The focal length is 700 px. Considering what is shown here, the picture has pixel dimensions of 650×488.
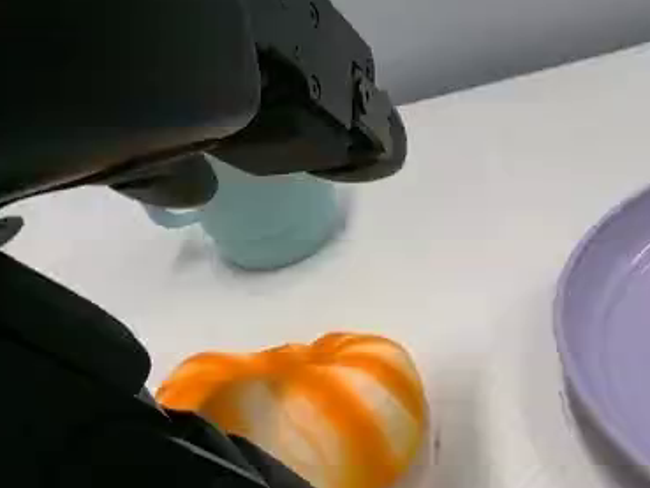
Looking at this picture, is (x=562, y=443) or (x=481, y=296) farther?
(x=481, y=296)

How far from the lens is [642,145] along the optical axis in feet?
1.184

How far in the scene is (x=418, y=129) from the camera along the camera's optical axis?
1.476ft

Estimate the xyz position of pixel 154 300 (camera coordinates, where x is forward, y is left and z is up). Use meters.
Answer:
(0.375, 0.094, -0.031)

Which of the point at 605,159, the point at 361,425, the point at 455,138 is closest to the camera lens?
the point at 361,425

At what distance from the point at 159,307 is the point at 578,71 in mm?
294

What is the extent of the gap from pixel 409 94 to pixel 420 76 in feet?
0.048

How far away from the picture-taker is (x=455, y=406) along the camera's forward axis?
255 millimetres

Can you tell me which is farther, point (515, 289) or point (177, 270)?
point (177, 270)

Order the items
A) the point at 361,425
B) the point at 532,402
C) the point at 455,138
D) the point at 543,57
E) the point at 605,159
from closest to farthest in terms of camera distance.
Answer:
the point at 361,425, the point at 532,402, the point at 605,159, the point at 455,138, the point at 543,57

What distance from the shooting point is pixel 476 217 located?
35.1cm

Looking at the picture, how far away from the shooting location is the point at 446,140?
1.401 feet

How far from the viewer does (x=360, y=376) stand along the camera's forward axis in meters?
0.218

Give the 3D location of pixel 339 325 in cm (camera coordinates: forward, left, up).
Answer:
(31.3, -0.6, -3.7)

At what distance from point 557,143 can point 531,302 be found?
129mm

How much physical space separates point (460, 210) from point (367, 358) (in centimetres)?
15.4

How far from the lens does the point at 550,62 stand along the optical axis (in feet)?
1.688

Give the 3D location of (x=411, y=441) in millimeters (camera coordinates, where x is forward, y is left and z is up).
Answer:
(219, -27, -63)

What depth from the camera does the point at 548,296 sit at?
289 mm

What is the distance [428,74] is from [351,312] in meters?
0.267

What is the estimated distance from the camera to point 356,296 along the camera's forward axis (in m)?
0.325

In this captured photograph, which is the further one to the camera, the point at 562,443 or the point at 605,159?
the point at 605,159

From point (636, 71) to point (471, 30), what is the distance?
4.86 inches
